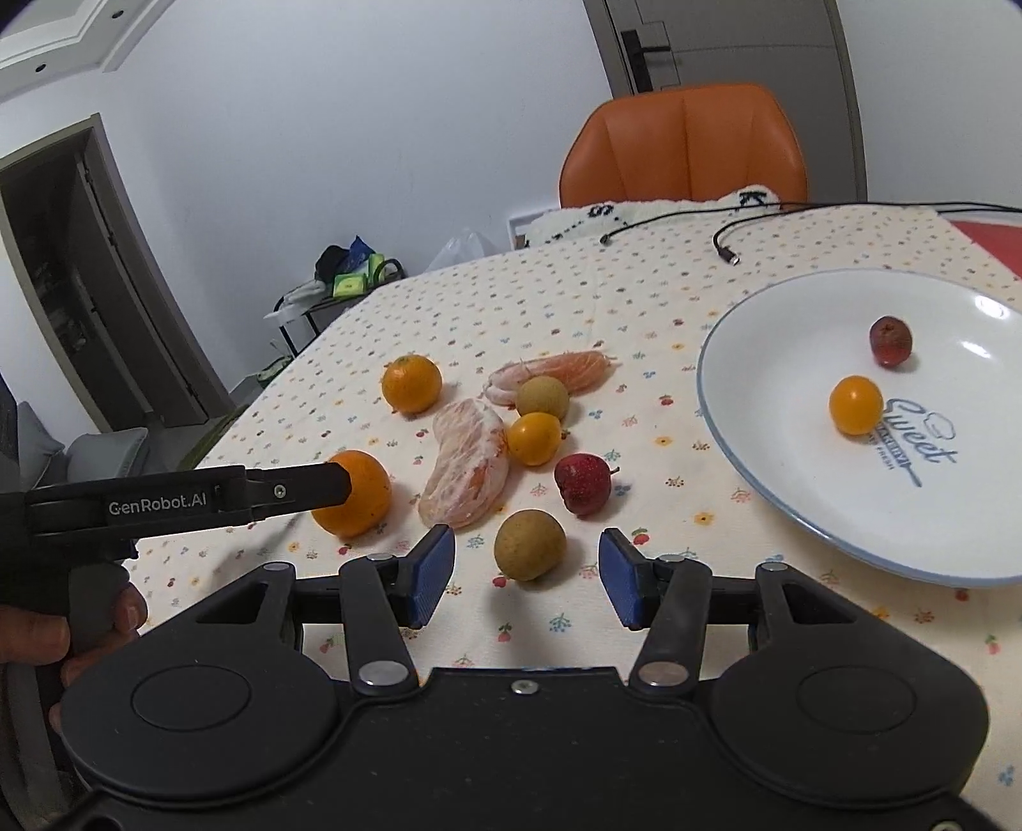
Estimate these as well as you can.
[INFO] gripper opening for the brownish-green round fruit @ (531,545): 2.7 centimetres.
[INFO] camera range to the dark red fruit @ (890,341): 18.3 centimetres.
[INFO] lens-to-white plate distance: 13.1 centimetres.
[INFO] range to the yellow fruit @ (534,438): 21.8 centimetres.
